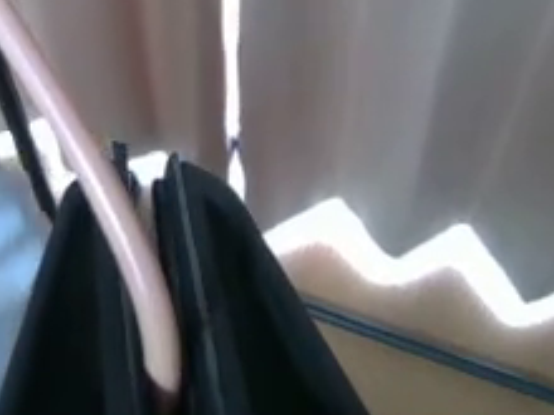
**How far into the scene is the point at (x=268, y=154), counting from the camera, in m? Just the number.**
0.987

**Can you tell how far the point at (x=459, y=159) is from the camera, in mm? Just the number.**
908

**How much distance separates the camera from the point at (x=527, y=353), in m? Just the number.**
1.098

